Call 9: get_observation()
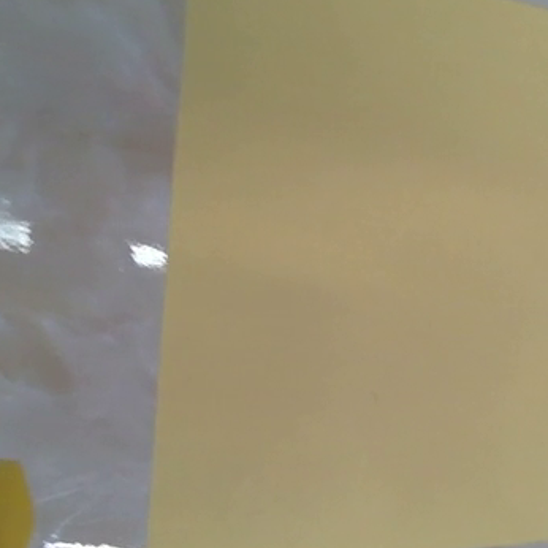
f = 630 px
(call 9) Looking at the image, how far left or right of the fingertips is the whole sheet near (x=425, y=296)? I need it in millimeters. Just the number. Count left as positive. -36
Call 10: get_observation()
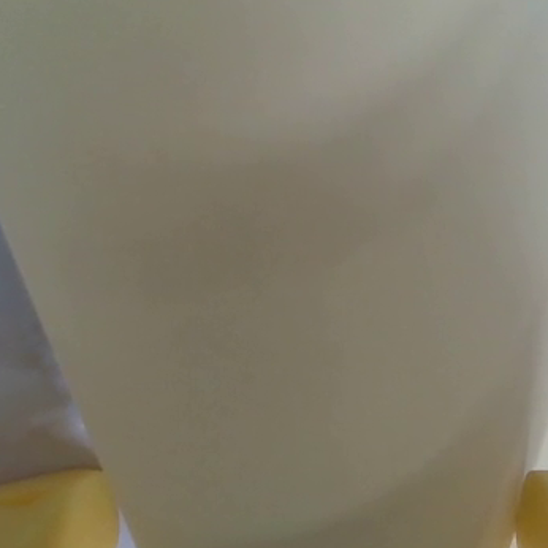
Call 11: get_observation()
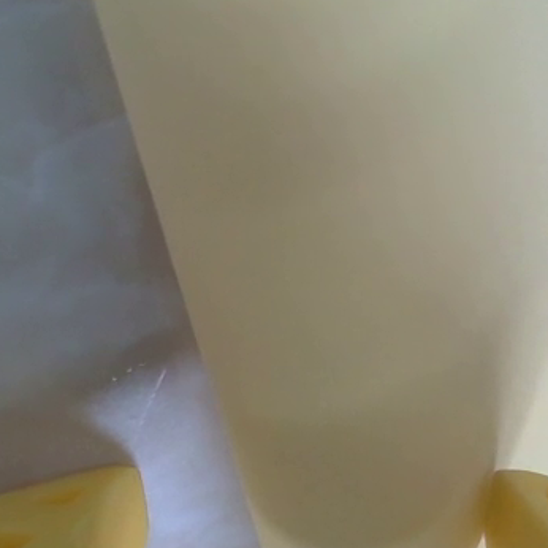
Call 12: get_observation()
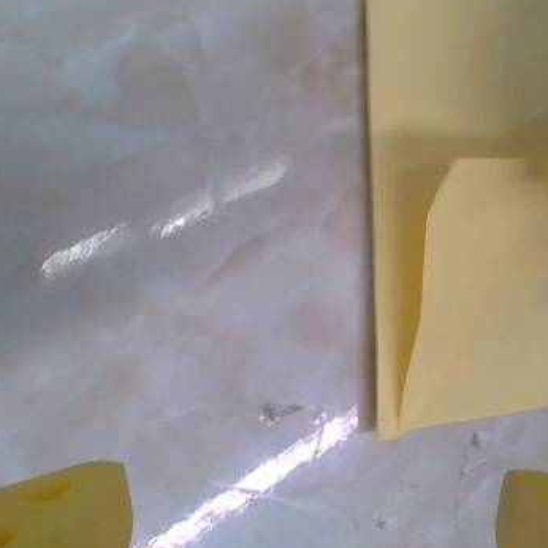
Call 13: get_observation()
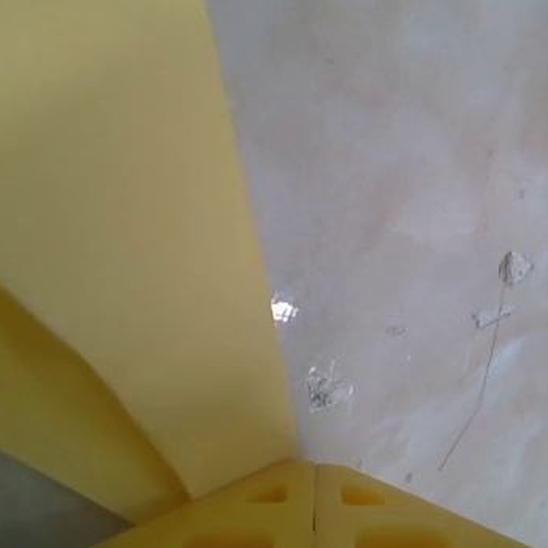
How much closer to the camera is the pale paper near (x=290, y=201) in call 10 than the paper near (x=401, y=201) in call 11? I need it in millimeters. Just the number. 20
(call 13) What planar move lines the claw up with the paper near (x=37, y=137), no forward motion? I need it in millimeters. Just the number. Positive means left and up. [28, 57]
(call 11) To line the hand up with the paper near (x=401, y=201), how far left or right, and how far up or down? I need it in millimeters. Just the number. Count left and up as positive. [-13, 40]
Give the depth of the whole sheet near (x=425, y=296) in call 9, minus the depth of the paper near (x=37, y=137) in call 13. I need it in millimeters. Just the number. 143
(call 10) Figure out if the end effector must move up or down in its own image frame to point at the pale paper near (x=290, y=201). up
